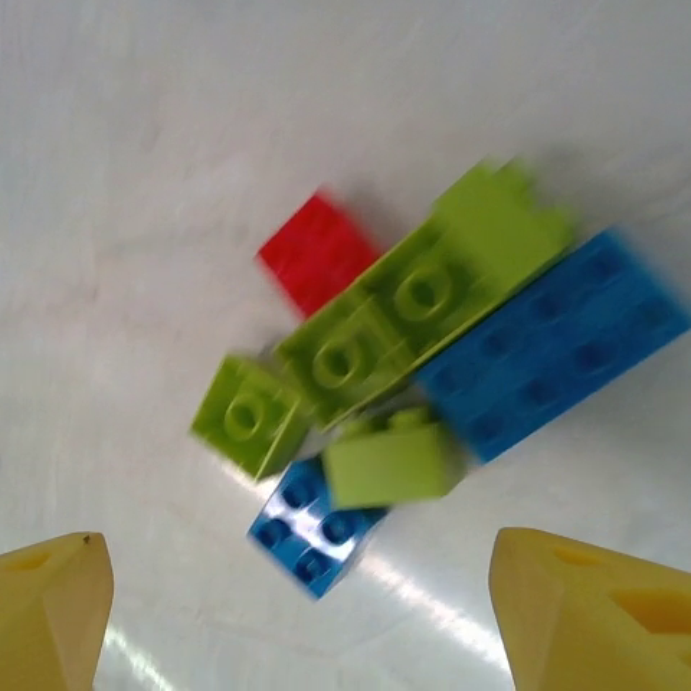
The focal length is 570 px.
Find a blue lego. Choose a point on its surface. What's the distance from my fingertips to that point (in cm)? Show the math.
Where the fingertips would meet: pixel (298, 560), depth ≈ 9.3 cm
Blue lego: pixel (595, 315), depth ≈ 14.3 cm
Ahead = object depth - fingertip depth = 14.3 - 9.3 = 5.0 cm
Right of the fingertips ≈ 7.6 cm
Down from the fingertips ≈ -4.3 cm
Distance = sqrt(ahead^2 + right^2 + down^2) = sqrt(5.0^2 + 7.6^2 + (-4.3)^2) = 10.1 cm
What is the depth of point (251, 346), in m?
0.211
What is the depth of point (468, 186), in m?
0.148
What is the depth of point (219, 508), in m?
0.215
